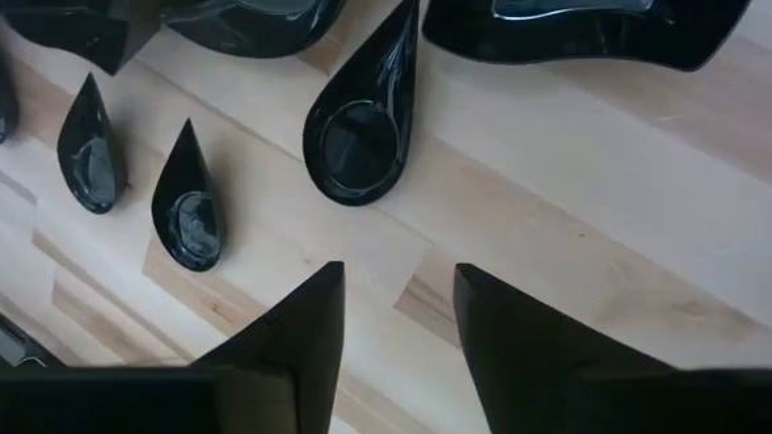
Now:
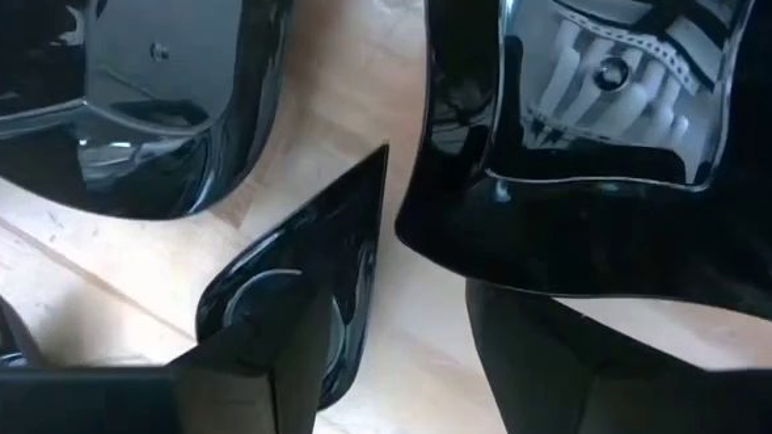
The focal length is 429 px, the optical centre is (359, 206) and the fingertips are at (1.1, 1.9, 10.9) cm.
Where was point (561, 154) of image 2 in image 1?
out of view
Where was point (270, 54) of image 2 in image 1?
out of view
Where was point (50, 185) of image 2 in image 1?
[220, 43]
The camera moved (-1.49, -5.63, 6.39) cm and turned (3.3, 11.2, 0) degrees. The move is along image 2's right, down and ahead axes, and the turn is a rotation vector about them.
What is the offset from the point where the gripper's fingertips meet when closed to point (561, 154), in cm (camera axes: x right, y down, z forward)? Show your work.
In image 1: out of view, so can't triangulate
Depth by eye ~ 10.4 cm
Right of the camera = (x - centre x) * depth / focal length = (561 - 359) * 10.4 / 429 = 4.9 cm
Down from the camera = (y - centre y) * depth / focal length = (154 - 206) * 10.4 / 429 = -1.3 cm
Offset = (right, down, depth) - fingertips = (4.9, -1.3, 10.4) - (1.1, 1.9, 10.9) = (3.8, -3.2, -0.5) cm
Would the fingertips close on that exact spot? no
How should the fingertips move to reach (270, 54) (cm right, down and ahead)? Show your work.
In image 1: out of view, so can't triangulate
Depth by eye ~ 11.1 cm
Right of the camera = (x - centre x) * depth / focal length = (270 - 359) * 11.1 / 429 = -2.3 cm
Down from the camera = (y - centre y) * depth / focal length = (54 - 206) * 11.1 / 429 = -3.9 cm
Offset = (right, down, depth) - fingertips = (-2.3, -3.9, 11.1) - (1.1, 1.9, 10.9) = (-3.4, -5.8, 0.2) cm
Would the fingertips close on that exact spot? no
